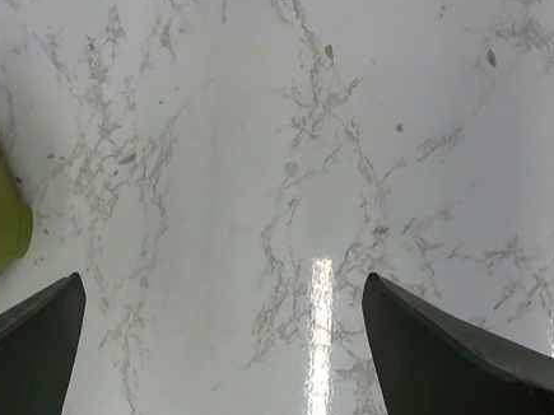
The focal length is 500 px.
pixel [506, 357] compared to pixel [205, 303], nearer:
Pixel [506, 357].
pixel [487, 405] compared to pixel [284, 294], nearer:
Pixel [487, 405].
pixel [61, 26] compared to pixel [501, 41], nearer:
Pixel [501, 41].
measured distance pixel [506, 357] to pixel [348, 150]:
0.343 m.
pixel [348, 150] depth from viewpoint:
0.425 m.
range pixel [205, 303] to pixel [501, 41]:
0.327 m.
